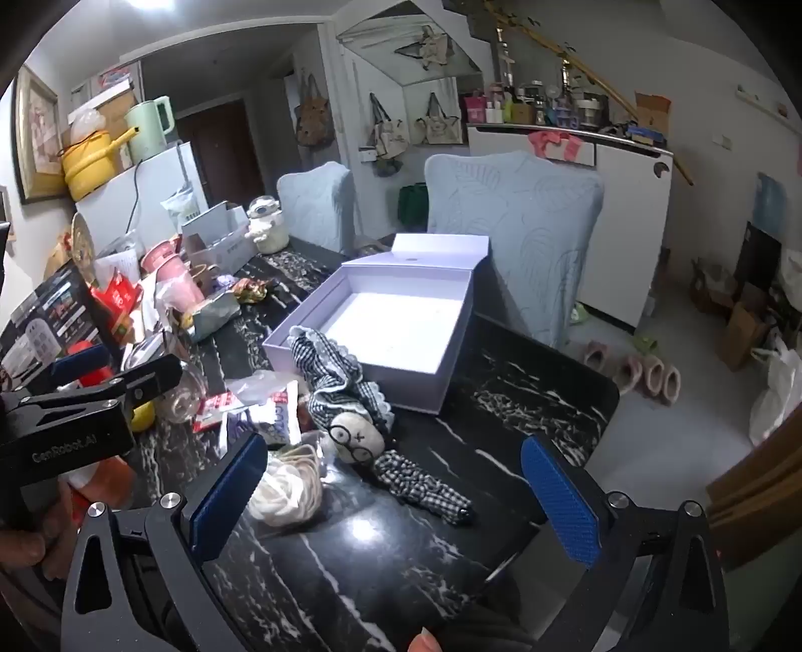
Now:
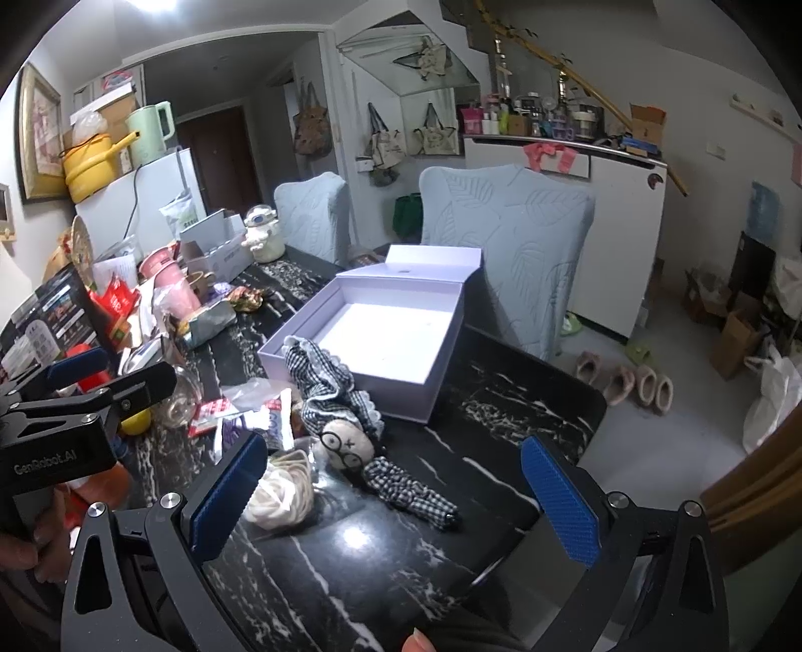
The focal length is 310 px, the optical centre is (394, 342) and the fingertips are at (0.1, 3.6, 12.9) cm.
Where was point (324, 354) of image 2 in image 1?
[331, 344]
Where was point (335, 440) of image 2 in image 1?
[344, 434]
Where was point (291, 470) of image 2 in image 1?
[298, 465]
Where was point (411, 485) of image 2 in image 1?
[423, 479]
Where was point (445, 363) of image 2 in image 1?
[455, 352]
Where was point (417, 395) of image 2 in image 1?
[428, 385]
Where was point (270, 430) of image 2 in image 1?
[277, 423]
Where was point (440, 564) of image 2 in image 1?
[453, 560]
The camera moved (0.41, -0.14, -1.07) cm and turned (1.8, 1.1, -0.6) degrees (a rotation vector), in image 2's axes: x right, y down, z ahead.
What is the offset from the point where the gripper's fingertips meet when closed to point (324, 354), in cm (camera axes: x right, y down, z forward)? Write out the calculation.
Same point in image 1: (331, 344)
Lens distortion: small
With the camera's turn undone = (331, 344) rotated by (-1.8, -1.1, 0.6) degrees = (325, 353)
Parallax in x = 325 − 324 = 1 px, too small to triangulate
Depth ≈ 29.7 cm
Right of the camera ≈ -6.9 cm
Down from the camera ≈ 1.2 cm
From the fingertips = (right, down, depth) − fingertips = (-6.9, 1.2, 29.7) − (0.1, 3.6, 12.9) = (-7.0, -2.4, 16.8) cm
If I closed now, would that point be between the fingertips? no
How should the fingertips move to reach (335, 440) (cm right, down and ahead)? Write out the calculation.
Same point in image 1: (344, 434)
Lens distortion: small
With the camera's turn undone = (344, 434) rotated by (-1.8, -1.1, 0.6) degrees = (336, 444)
Parallax in y = 444 − 440 = 4 px, too small to triangulate
Depth ≈ 25.8 cm
Right of the camera ≈ -5.2 cm
Down from the camera ≈ 8.6 cm
From the fingertips = (right, down, depth) − fingertips = (-5.2, 8.6, 25.8) − (0.1, 3.6, 12.9) = (-5.3, 5.0, 12.9) cm
If I closed now, would that point be between the fingertips? no
